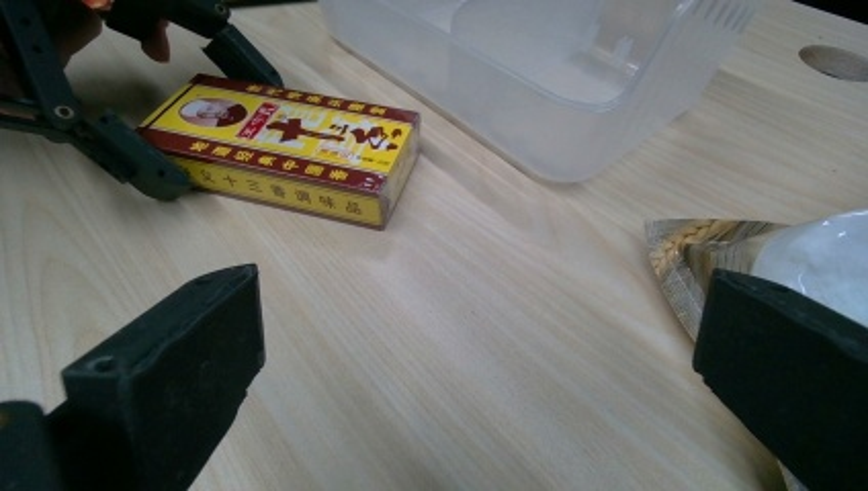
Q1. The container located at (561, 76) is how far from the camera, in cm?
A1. About 28.0 cm

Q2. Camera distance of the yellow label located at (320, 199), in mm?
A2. About 190 mm

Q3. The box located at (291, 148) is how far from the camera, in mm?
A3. About 194 mm

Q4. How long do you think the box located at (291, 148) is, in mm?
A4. About 122 mm

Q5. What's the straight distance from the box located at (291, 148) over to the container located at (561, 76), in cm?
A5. About 17.9 cm

